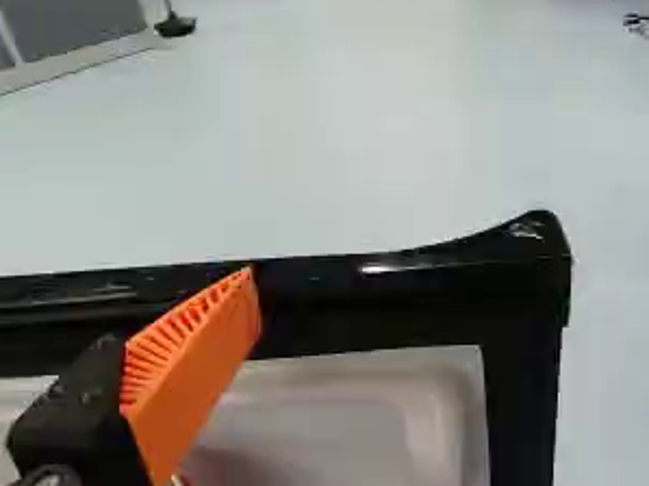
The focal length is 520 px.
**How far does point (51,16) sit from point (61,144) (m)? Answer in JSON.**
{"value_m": 1.38}

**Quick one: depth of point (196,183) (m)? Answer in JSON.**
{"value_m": 2.15}

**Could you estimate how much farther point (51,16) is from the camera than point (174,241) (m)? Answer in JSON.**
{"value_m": 1.79}

